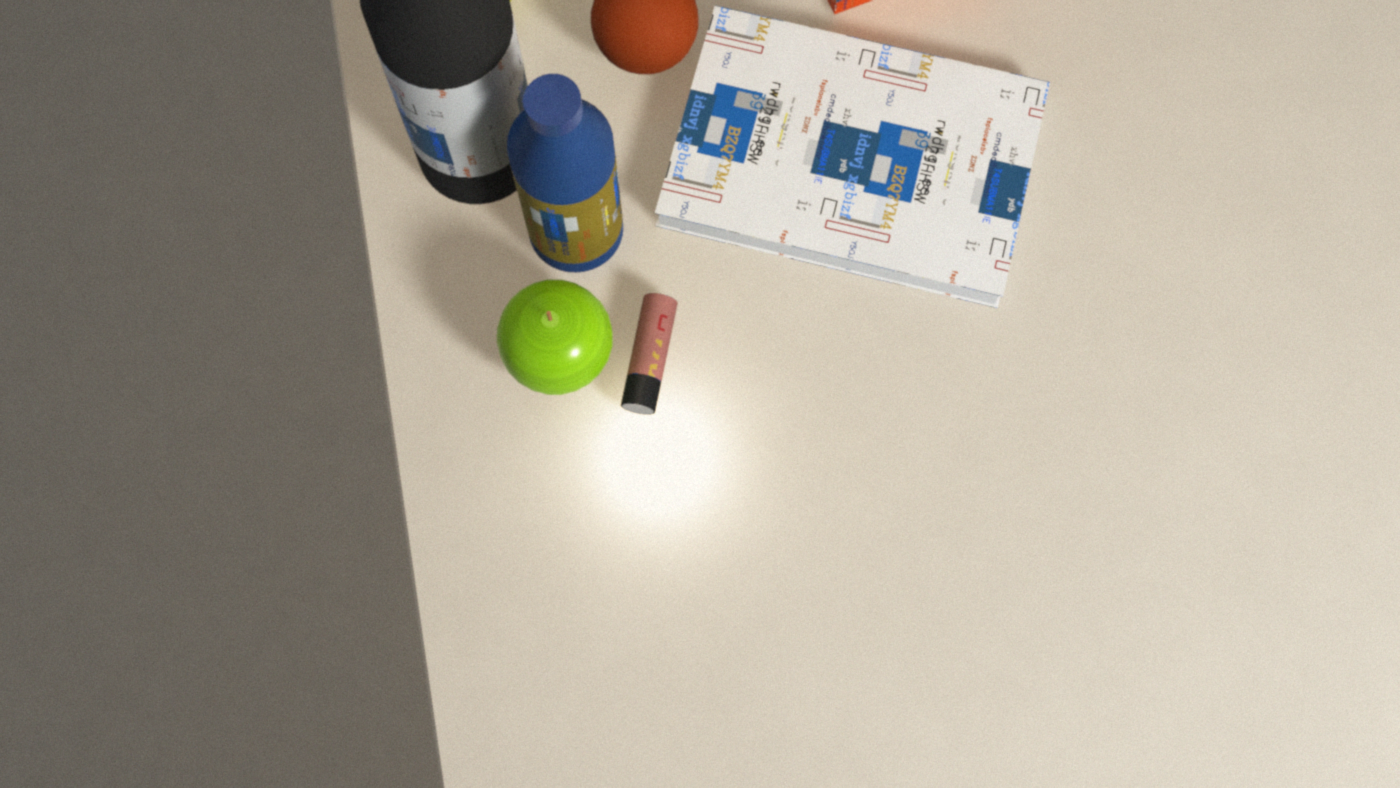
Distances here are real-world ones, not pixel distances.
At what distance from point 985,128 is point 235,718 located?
1105 mm

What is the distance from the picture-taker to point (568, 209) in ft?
3.04

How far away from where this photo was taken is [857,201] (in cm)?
100.8

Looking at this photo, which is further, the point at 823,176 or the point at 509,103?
the point at 823,176

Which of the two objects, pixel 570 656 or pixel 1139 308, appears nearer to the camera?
pixel 570 656

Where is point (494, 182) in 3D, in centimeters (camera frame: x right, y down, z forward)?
(-12.4, -12.7, 100.6)

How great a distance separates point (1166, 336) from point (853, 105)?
0.23 m

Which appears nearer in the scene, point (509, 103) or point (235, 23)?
point (509, 103)

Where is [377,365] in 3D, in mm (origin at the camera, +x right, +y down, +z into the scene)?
(-360, -32, 1867)

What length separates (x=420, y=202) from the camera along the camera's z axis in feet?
3.38

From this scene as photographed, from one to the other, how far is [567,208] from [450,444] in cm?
16.3

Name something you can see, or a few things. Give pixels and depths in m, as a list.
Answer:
- battery [649, 354]: 0.979 m

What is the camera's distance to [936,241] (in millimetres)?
1000

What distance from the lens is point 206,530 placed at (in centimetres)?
181.2

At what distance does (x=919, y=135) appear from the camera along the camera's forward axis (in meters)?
1.02

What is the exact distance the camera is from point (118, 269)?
1.90 metres

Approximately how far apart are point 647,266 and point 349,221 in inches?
38.65

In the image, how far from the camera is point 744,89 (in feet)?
3.38
